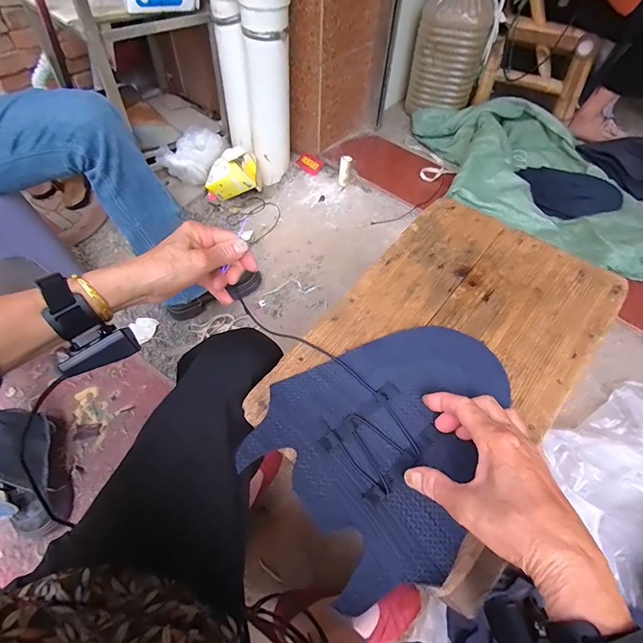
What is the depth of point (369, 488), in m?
0.35
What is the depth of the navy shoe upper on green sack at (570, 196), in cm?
104.5
